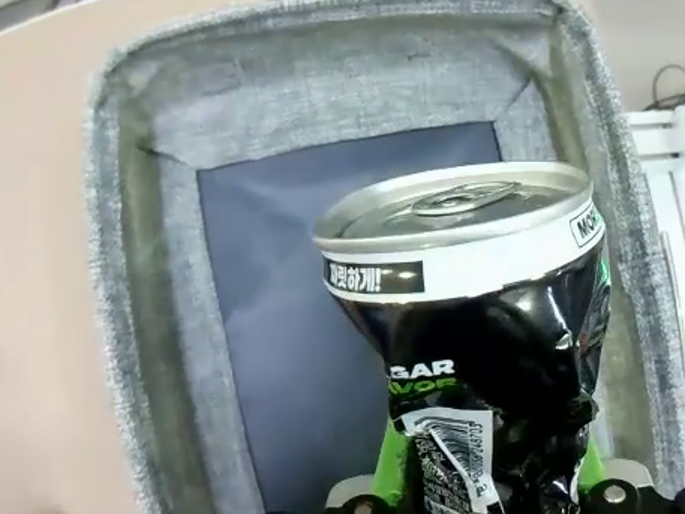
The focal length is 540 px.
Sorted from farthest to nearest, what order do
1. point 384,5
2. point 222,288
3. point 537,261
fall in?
1. point 222,288
2. point 384,5
3. point 537,261

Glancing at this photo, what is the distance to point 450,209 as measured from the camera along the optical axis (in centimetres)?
9.9

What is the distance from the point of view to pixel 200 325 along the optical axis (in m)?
0.27

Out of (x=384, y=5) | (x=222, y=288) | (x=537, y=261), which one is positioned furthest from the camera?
(x=222, y=288)

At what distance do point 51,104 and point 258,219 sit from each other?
0.480 feet

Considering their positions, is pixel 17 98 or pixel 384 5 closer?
pixel 384 5

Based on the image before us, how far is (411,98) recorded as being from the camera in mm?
281

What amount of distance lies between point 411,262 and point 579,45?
0.20 metres

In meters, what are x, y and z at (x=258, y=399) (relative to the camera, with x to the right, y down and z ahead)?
(-0.043, 0.071, 0.266)

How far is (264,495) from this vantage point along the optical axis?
0.845 ft

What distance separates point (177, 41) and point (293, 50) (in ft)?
0.18

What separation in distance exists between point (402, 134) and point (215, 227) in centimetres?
11.2

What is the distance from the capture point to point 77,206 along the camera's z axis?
10.78 inches

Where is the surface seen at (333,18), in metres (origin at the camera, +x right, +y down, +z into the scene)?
(-0.005, -0.104, 0.223)

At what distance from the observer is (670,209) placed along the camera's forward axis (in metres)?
0.45

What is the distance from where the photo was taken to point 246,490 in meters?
0.26

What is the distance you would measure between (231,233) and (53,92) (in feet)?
0.47

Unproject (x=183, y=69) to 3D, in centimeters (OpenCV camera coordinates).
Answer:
(-7.5, -8.8, 23.8)

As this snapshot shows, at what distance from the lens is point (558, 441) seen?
0.10 meters

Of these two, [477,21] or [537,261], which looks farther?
[477,21]

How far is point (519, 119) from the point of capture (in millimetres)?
278

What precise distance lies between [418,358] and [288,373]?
0.18 metres

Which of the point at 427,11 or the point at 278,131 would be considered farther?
the point at 278,131
